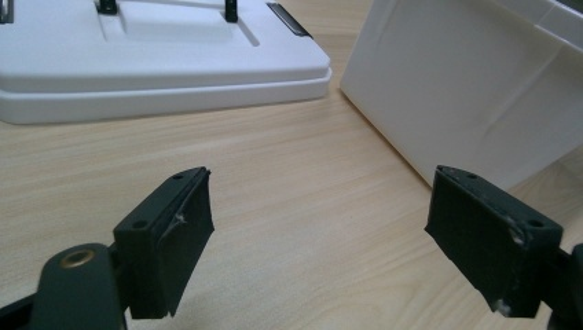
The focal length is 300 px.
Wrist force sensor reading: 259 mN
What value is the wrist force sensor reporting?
The wrist force sensor is reporting 259 mN.
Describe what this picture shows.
Two black gripper fingers are held open above a light wooden surface, with a white lidded object at the upper left and a white bin-like container at the upper right.
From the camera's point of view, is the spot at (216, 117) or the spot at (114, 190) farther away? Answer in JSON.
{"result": "spot at (216, 117)"}
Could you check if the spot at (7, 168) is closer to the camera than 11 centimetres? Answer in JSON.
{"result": false}
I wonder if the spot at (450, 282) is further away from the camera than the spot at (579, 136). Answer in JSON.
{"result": true}
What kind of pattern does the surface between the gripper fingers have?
It has a light wood-grain pattern.
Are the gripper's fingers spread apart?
Yes, the fingers are spread apart.
